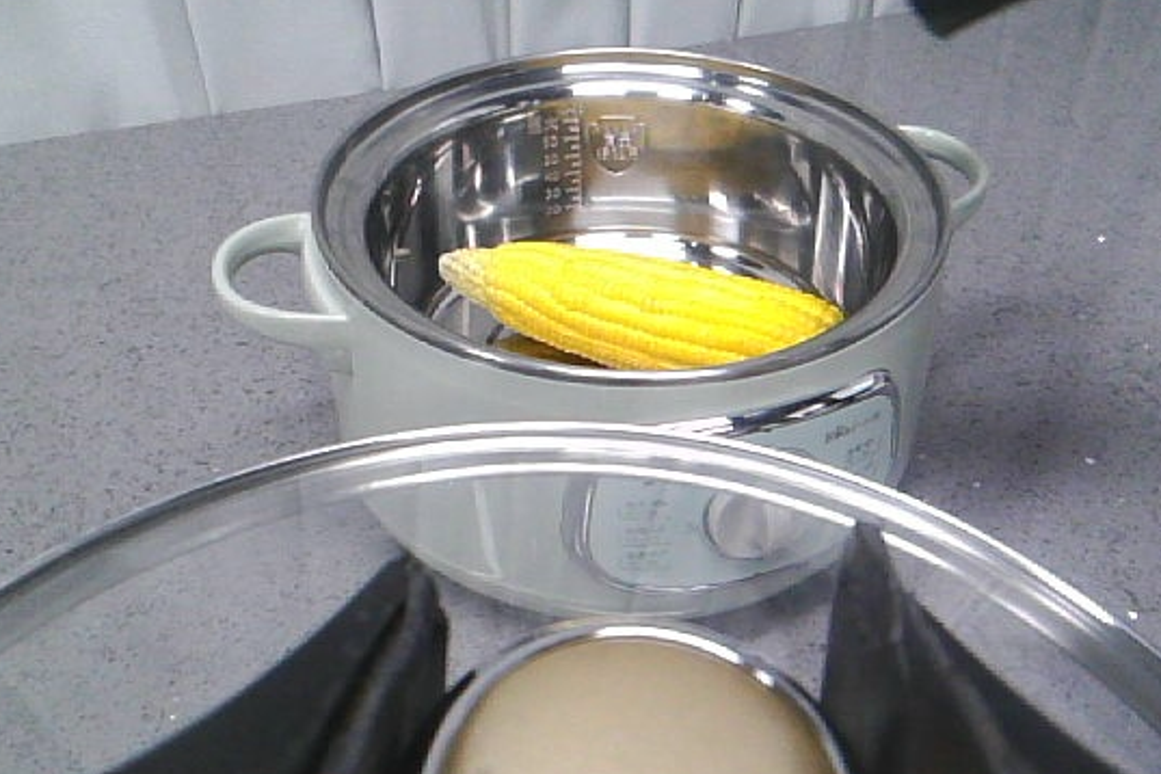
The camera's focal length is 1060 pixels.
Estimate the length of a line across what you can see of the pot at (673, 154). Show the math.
Real size ≈ 24.6 cm
Opposite edges: (251, 223), (936, 281)
Size in pixels = √((936 − 251)² + (281 − 223)²) = 687 px
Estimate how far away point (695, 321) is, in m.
0.41
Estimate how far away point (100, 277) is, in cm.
57.2
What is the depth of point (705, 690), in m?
0.10
